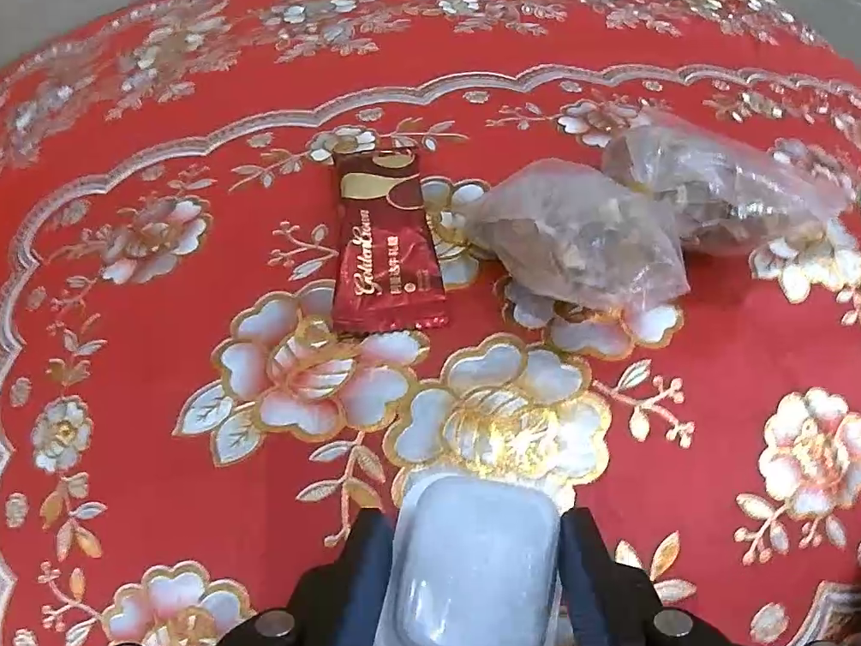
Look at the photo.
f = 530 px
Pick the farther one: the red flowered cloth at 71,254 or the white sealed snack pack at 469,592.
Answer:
red flowered cloth
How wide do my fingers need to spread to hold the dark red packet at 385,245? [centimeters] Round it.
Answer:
3
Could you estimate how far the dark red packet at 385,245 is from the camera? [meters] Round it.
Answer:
0.16
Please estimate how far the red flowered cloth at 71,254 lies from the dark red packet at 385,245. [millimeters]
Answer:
142
